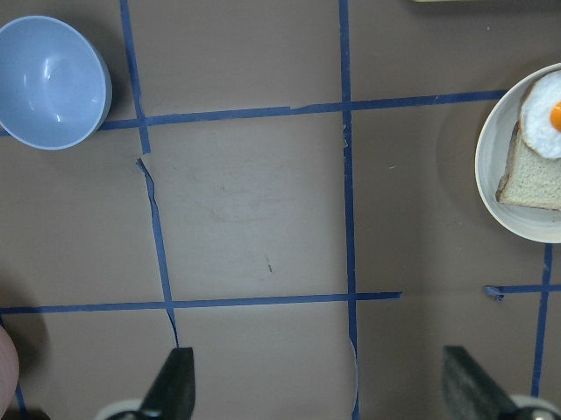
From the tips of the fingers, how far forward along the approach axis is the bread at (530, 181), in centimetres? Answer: 30.4
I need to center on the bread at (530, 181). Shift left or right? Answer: right
